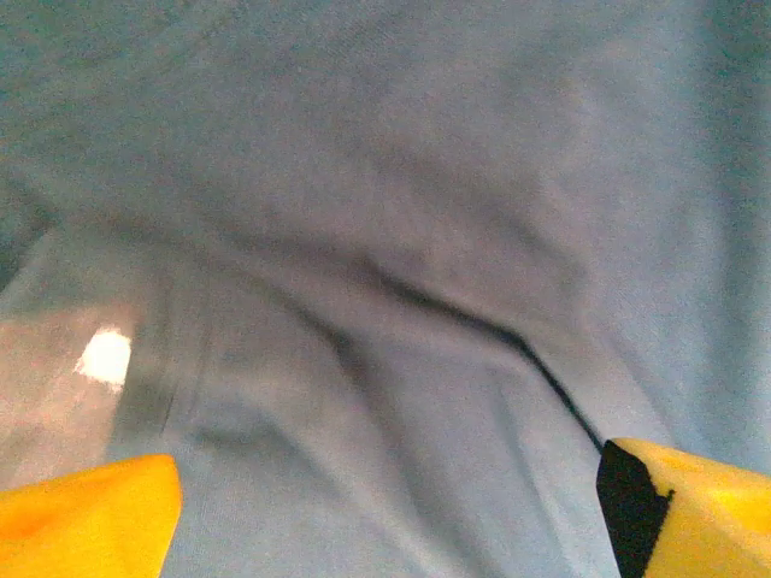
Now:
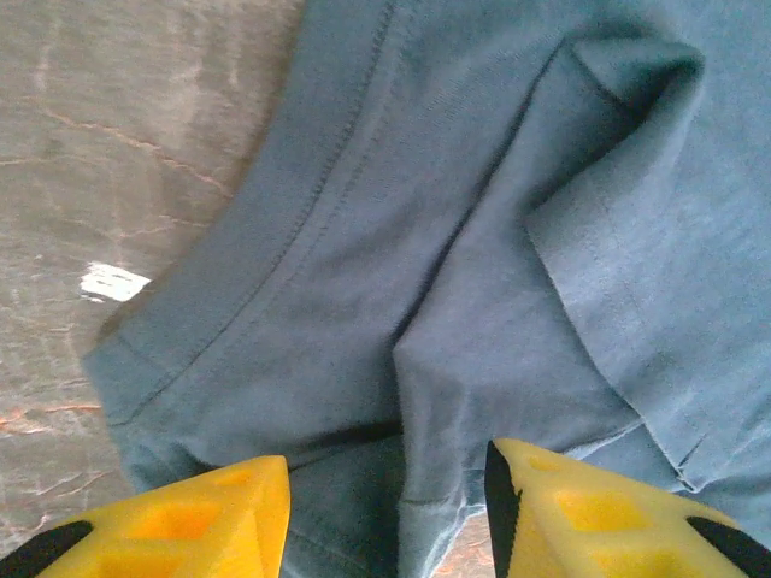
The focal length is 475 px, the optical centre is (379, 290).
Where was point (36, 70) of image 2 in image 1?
out of view
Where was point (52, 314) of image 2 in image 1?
out of view
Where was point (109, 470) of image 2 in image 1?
out of view
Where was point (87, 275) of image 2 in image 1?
out of view
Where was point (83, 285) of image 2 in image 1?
out of view
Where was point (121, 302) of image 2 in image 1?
out of view
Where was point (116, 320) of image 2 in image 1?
out of view
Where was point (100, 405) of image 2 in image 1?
out of view
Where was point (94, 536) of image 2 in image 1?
on the gripper
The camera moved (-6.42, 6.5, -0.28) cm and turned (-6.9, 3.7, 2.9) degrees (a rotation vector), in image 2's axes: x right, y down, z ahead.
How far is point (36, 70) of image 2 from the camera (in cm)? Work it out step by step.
Match in image 1: out of view, so can't triangulate
Depth ≈ 9.8 cm
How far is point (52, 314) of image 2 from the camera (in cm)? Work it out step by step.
Match in image 1: out of view, so can't triangulate
Depth ≈ 12.0 cm
